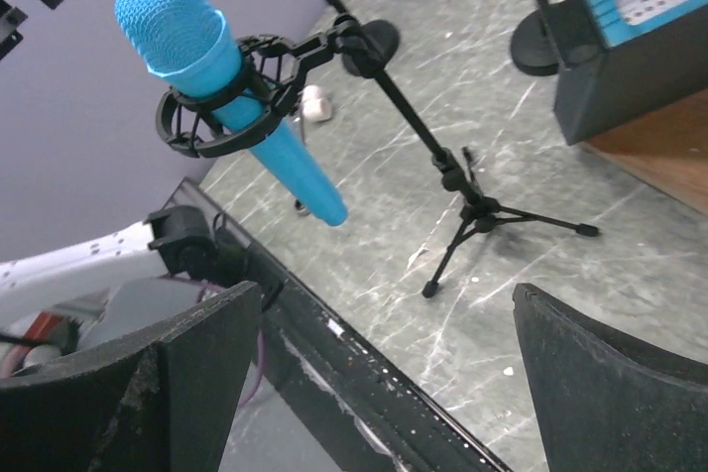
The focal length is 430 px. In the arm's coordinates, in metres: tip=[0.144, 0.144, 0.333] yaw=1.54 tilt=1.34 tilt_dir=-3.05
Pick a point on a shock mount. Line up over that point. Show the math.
Shock mount: at (345, 40)
Going straight down, the gripper lands at: (557, 384)
Gap right in the picture ≈ -0.042 m
Gap up in the picture ≈ 0.167 m
Picture right, in the arm's axes = (cos(yaw), sin(yaw)) = (cos(1.54), sin(1.54)) = (0.031, 1.000)
Picture up, in the arm's axes = (-sin(yaw), cos(yaw)) = (-1.000, 0.031)
Move = gap right · picture right + gap up · picture up = -0.042 · (0.031, 1.000) + 0.167 · (-1.000, 0.031) = (-0.168, -0.037) m
New position = tip + move = (0.144, 0.144) + (-0.168, -0.037) = (-0.024, 0.107) m
Length of the move = √((-0.168)² + (-0.037)²) = 0.172 m
Lined up before the move (within 0.02 m)? 0.172 ≥ 0.02, so no
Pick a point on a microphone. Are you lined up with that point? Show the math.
Microphone: at (176, 30)
Going straight down, the gripper lands at: (557, 384)
Gap right in the picture ≈ -0.093 m
Gap up in the picture ≈ 0.133 m
Picture right, in the arm's axes = (cos(yaw), sin(yaw)) = (cos(1.54), sin(1.54)) = (0.031, 1.000)
Picture up, in the arm's axes = (-sin(yaw), cos(yaw)) = (-1.000, 0.031)
Move = gap right · picture right + gap up · picture up = -0.093 · (0.031, 1.000) + 0.133 · (-1.000, 0.031) = (-0.136, -0.089) m
New position = tip + move = (0.144, 0.144) + (-0.136, -0.089) = (0.008, 0.055) m
Length of the move = √((-0.136)² + (-0.089)²) = 0.163 m
Lined up (within 0.02 m)? 0.163 ≥ 0.02, so no
